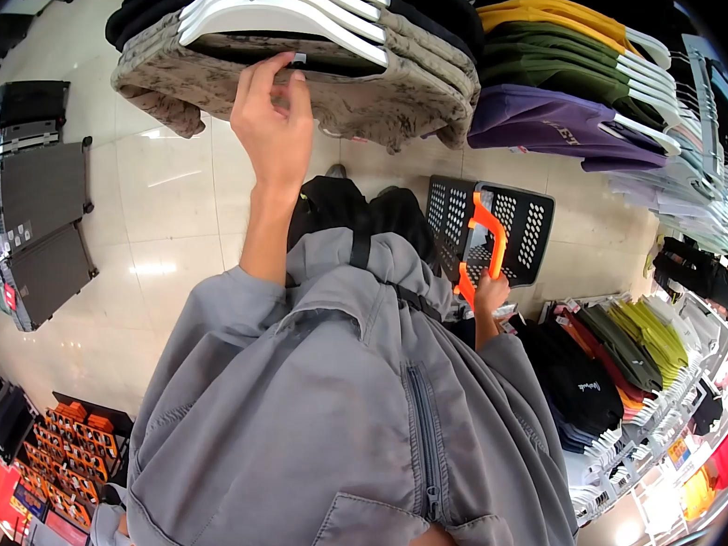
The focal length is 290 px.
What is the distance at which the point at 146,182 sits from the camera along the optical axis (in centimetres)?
106.0

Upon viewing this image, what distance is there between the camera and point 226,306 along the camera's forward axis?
0.295 meters

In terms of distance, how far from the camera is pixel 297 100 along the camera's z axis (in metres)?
0.210

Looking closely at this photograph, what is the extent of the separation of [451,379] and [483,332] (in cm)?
30.2

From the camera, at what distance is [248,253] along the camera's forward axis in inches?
10.83

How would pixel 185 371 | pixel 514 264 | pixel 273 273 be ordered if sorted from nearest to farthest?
pixel 185 371 < pixel 273 273 < pixel 514 264

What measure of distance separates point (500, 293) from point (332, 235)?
0.414 meters

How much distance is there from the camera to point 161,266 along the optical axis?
4.199 feet

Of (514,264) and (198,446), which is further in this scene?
(514,264)

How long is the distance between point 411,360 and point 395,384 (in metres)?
0.058

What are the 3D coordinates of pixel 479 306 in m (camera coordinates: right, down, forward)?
(0.244, 0.069, 0.572)

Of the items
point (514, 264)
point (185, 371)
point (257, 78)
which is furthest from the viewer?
point (514, 264)

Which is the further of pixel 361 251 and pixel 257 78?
pixel 361 251

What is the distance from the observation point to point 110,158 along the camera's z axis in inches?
38.06

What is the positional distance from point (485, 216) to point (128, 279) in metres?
1.799

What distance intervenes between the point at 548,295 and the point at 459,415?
7.000ft

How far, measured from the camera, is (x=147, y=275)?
4.184 feet

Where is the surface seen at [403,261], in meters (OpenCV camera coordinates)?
(0.054, -0.016, 0.392)

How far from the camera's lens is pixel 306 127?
0.218m

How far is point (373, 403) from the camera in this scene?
0.217 m

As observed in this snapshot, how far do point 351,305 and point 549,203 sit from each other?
103.9cm

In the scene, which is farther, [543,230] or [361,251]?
[543,230]

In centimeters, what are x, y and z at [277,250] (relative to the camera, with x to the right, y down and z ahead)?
(-8.6, -2.3, 27.9)
